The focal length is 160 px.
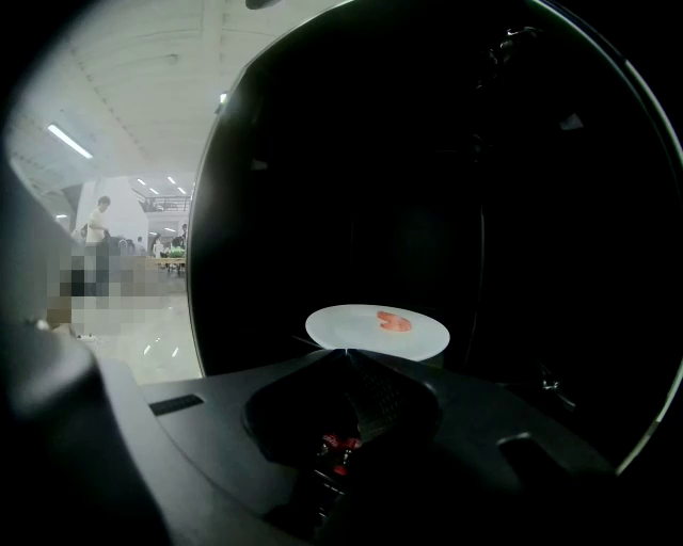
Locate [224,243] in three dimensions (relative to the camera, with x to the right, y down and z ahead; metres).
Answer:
(-0.126, -0.029, 0.144)

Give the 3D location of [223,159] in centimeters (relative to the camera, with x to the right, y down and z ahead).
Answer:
(-12.8, -11.7, 12.5)

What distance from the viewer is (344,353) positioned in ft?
0.33

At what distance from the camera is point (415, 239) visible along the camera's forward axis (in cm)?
30.4

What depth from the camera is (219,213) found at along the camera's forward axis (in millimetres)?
135

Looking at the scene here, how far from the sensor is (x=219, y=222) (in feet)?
0.45

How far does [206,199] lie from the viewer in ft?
0.40

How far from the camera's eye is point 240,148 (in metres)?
0.14

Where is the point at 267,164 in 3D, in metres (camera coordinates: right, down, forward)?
(-0.099, -0.133, 0.170)

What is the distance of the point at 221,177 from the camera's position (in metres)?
0.13

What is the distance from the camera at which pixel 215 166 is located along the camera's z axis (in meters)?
0.12

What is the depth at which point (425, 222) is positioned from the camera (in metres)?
0.29
